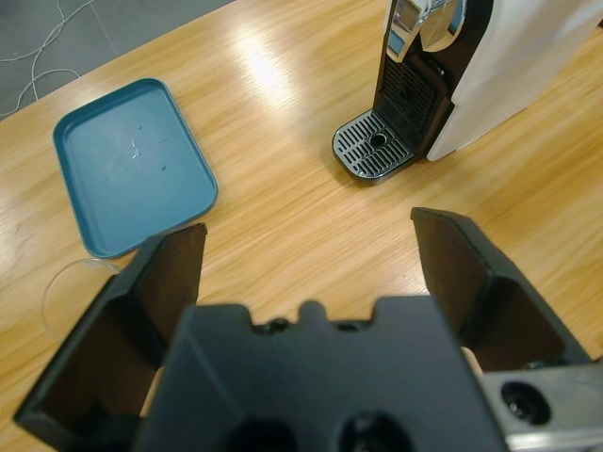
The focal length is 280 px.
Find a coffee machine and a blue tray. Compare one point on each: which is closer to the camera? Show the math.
Coffee machine: pixel (465, 63), depth ≈ 20.9 cm
Blue tray: pixel (138, 178), depth ≈ 35.7 cm
Comparison: 20.9 < 35.7
Closer: coffee machine
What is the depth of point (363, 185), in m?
0.342
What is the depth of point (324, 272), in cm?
31.2
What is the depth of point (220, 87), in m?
0.396
